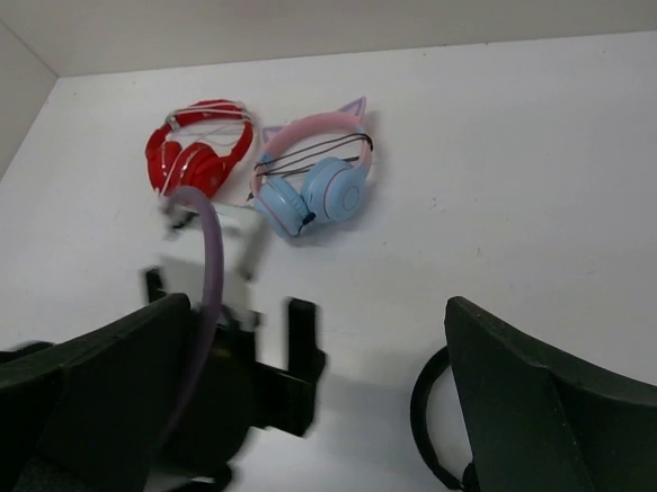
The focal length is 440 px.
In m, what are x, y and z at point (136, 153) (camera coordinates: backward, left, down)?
(-0.768, 0.332, -0.160)

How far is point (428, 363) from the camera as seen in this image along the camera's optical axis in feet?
1.534

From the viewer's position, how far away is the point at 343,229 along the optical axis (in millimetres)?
596

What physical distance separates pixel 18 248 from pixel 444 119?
719mm

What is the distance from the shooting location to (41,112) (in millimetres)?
898

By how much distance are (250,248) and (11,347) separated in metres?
0.601

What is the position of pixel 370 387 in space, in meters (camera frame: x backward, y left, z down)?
(-0.497, -0.047, 0.160)

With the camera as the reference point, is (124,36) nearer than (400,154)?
No

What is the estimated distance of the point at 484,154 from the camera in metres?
0.592

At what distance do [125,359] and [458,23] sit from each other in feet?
2.305

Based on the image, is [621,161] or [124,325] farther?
[621,161]

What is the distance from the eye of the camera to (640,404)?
2.34 inches

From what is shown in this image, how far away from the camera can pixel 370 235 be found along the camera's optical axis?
0.582 metres

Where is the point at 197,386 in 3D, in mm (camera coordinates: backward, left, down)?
(-168, 50, 54)

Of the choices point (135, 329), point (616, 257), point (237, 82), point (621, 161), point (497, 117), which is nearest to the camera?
point (135, 329)

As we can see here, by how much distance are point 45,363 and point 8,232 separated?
842 mm

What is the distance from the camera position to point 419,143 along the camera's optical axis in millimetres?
627

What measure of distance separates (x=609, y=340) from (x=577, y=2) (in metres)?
0.456

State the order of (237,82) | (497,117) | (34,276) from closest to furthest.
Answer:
(497,117) < (34,276) < (237,82)

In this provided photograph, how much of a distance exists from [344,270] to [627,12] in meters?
0.525

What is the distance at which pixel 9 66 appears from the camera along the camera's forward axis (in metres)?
0.843

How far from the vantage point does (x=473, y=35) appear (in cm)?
67.0

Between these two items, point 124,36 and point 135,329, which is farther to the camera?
point 124,36
